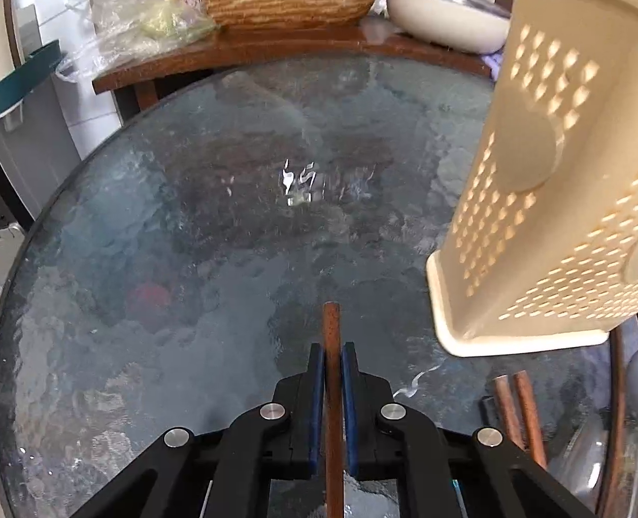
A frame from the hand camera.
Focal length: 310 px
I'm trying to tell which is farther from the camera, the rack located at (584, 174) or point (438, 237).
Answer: Point (438, 237).
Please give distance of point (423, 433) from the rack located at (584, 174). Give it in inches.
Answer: 2.9 in.
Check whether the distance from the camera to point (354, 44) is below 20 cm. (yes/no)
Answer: No.
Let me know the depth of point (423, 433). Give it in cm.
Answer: 6.6 cm.
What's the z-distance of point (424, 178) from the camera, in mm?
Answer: 220 mm.
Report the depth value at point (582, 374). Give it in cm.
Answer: 12.6 cm.
